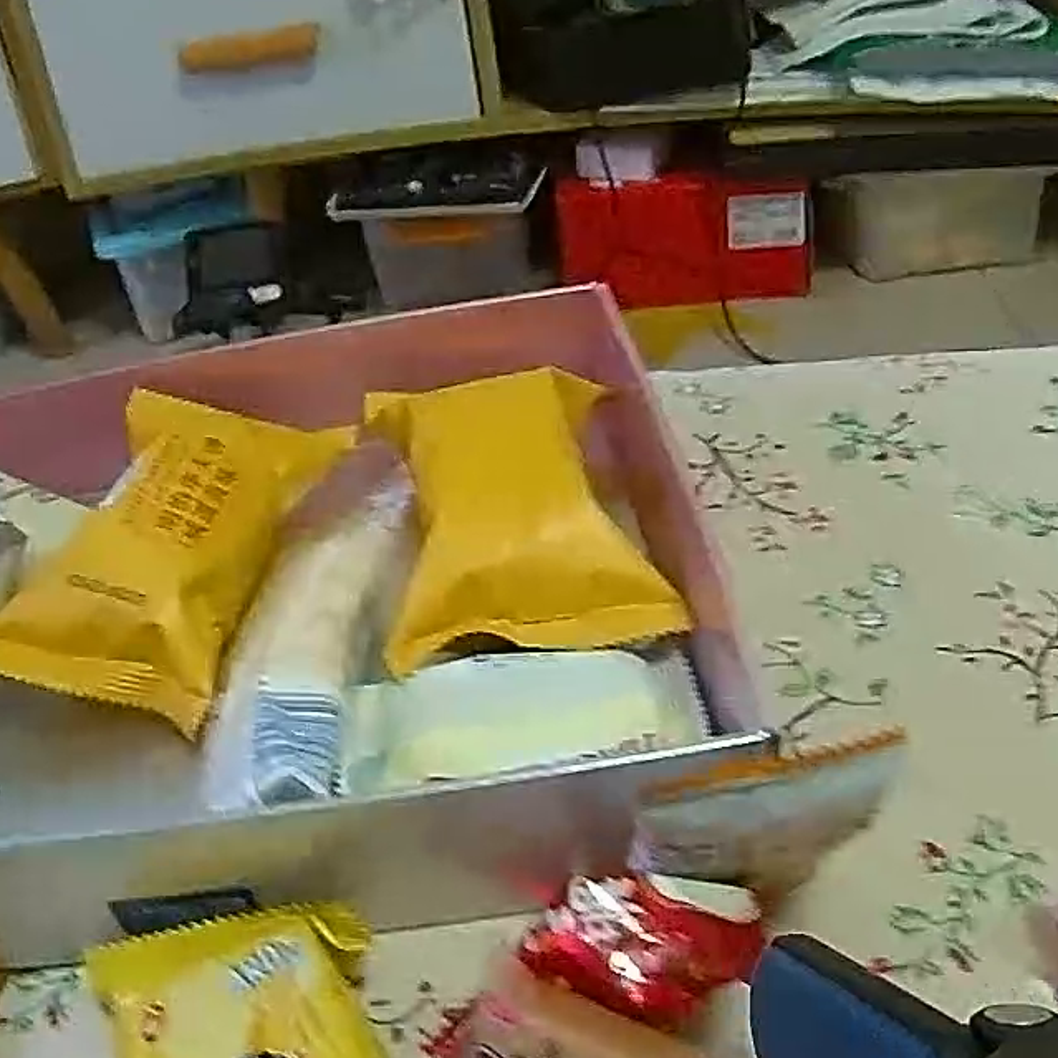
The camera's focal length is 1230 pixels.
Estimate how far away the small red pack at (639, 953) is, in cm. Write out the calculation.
Physical size ≈ 2.7 cm
Edges: (624, 1016), (660, 873)
Size in the image = √((660 - 624)² + (1016 - 873)²) = 147 px
Distance from the camera = focal length × physical size / size in the image = 1230 × 2.7 / 147 = 22.6 cm
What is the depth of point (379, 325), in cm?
37.5
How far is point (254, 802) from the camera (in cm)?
25.8
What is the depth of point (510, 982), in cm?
21.5
